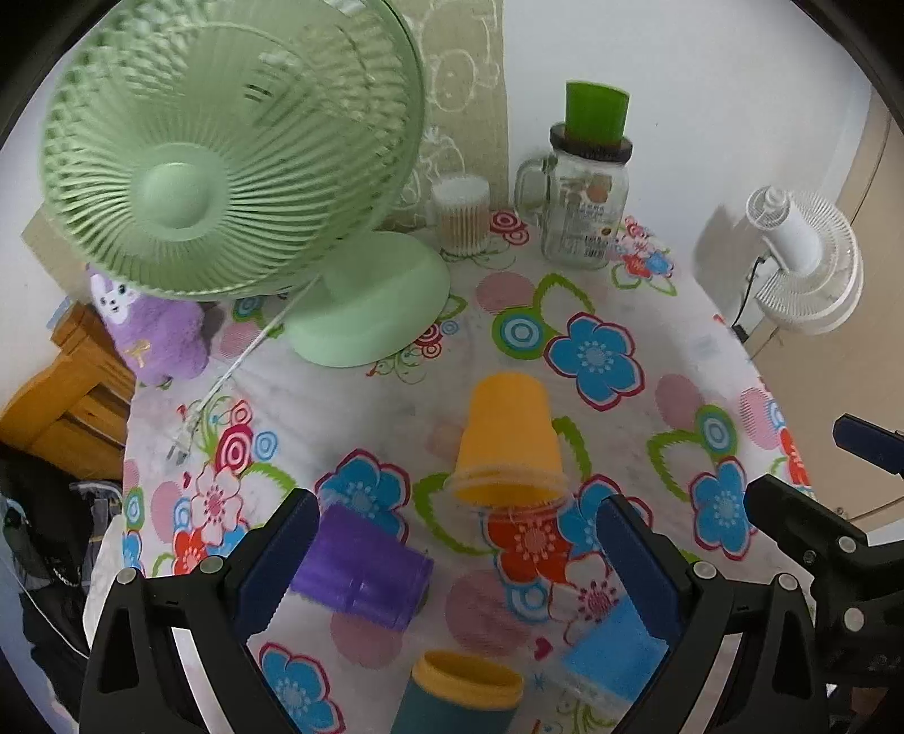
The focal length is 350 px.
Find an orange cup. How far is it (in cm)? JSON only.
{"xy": [508, 441], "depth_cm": 18.6}
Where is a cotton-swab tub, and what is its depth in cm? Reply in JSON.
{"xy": [461, 214], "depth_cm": 30.3}
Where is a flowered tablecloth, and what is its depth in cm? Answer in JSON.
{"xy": [598, 315], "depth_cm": 29.7}
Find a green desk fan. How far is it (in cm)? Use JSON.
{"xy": [225, 169], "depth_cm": 9.1}
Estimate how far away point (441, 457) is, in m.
0.251
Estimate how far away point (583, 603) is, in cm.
19.1
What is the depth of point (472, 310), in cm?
31.1
